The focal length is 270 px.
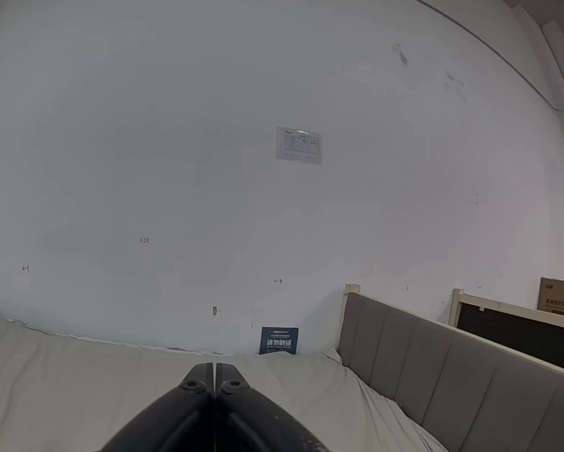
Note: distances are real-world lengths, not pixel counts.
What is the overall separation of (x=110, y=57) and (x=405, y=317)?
1734mm

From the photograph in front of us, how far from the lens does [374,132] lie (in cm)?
140.2

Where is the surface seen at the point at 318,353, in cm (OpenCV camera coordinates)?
(18.7, 57.7, 116.0)

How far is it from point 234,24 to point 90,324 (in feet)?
5.673

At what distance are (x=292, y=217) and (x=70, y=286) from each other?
1.093 meters

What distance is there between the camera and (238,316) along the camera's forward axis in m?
1.154

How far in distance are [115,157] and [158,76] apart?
1.526 ft

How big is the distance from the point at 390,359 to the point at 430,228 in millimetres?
942

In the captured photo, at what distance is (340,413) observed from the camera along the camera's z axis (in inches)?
25.58

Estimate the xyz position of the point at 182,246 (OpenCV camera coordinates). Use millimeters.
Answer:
(-429, 88, 1110)

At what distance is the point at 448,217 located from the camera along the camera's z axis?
4.943 feet

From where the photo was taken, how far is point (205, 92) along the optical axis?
117.5 cm

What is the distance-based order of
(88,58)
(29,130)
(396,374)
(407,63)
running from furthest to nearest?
(407,63)
(88,58)
(29,130)
(396,374)

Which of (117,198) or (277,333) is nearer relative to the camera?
(117,198)

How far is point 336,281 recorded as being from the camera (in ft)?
4.215

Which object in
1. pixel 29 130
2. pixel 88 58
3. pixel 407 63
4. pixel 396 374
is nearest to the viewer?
pixel 396 374

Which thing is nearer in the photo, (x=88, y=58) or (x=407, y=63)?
(x=88, y=58)

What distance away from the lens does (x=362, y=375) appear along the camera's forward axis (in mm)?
881

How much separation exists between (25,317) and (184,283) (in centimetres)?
89.2

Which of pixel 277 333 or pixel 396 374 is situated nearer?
pixel 396 374

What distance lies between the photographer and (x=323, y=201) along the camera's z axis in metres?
1.293

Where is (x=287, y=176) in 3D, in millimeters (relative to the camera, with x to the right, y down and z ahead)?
(30, -228, 1254)

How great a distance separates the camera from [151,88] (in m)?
1.105
